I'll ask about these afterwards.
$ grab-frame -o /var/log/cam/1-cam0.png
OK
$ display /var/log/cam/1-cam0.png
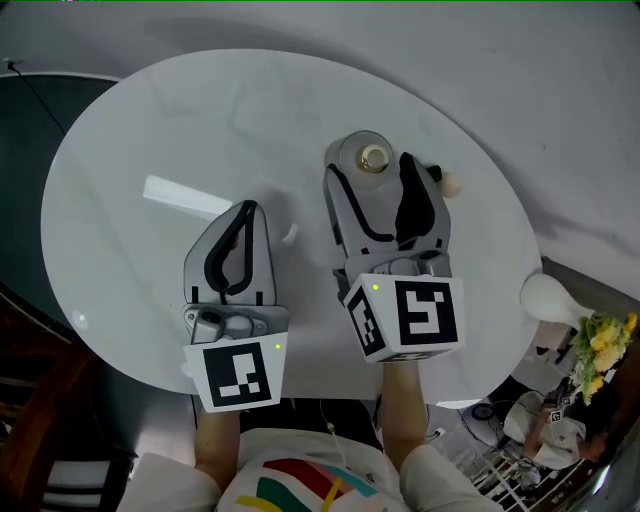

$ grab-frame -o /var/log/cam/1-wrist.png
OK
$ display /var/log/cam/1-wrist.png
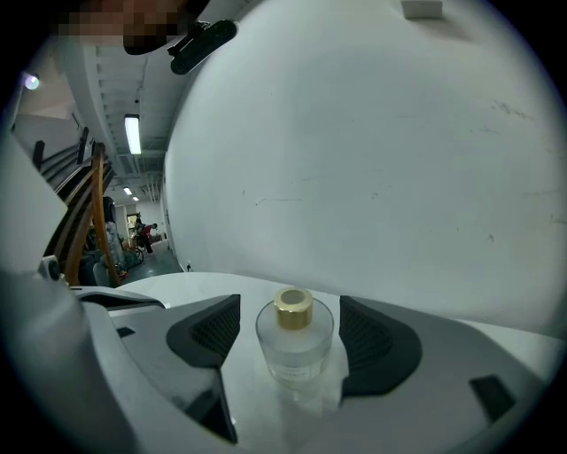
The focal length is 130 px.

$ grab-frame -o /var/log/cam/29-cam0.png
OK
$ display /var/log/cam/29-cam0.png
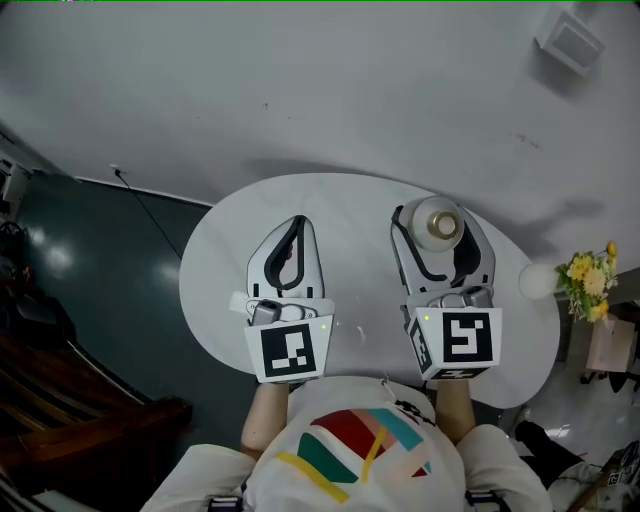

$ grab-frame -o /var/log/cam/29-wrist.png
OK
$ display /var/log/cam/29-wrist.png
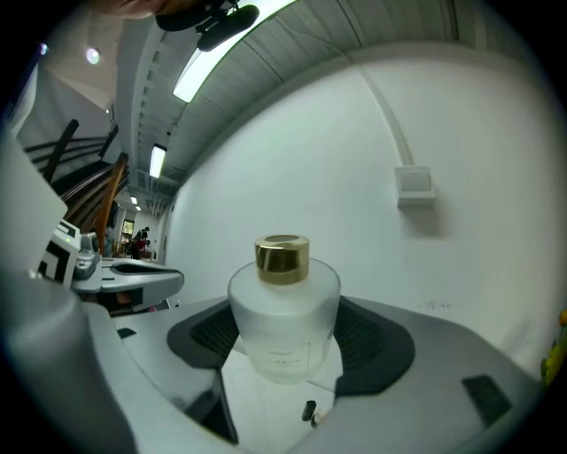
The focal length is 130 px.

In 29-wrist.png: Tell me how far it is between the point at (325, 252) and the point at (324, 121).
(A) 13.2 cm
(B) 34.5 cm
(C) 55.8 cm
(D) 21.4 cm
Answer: (C) 55.8 cm
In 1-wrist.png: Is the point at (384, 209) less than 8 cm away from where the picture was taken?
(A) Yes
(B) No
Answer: (B) No
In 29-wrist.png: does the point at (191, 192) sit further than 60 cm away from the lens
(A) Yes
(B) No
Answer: (A) Yes
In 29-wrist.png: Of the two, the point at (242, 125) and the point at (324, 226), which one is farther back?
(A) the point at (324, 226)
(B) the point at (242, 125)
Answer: (B) the point at (242, 125)
